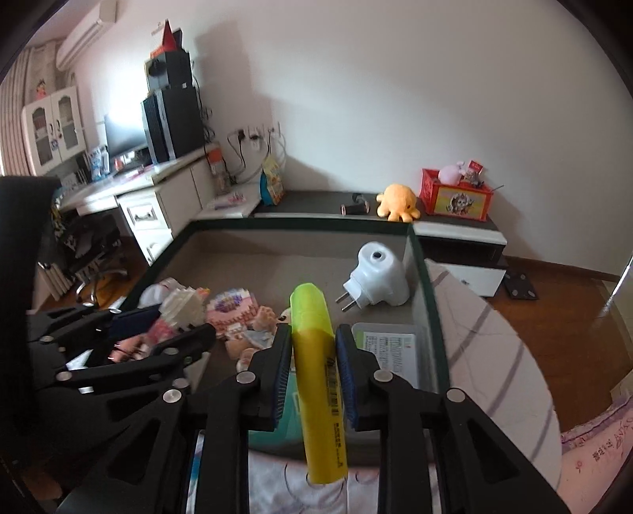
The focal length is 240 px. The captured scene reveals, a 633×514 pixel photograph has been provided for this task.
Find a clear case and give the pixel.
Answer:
[392,348]

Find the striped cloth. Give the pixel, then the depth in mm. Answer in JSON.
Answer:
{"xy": [487, 356], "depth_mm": 173}

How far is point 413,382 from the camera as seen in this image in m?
0.141

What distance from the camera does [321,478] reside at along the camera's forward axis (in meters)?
0.078

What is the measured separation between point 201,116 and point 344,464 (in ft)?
4.900

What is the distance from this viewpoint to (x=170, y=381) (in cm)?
9.0

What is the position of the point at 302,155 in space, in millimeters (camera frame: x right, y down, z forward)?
(-47, -592, 1156)

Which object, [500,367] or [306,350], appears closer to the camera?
[306,350]

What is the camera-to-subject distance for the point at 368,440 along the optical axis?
136 millimetres

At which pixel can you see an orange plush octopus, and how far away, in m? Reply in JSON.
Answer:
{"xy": [398, 202], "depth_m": 0.934}

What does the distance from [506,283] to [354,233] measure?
4.692 feet

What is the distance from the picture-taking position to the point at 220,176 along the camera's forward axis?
117.1 cm

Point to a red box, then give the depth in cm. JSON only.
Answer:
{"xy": [459, 196], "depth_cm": 92.1}

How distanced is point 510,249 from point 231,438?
1.779m

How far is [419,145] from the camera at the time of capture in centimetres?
100.2

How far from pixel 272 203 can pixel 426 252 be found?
2.467ft

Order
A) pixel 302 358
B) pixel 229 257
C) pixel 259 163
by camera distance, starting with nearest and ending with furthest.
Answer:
pixel 302 358
pixel 229 257
pixel 259 163

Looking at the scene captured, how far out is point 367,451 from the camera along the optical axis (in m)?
0.131

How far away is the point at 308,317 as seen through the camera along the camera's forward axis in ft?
0.368

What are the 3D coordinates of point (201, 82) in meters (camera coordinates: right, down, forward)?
(-0.602, -1.028, 0.930)

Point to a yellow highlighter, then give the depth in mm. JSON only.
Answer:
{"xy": [317, 356], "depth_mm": 102}

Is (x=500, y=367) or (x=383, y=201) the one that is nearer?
(x=500, y=367)
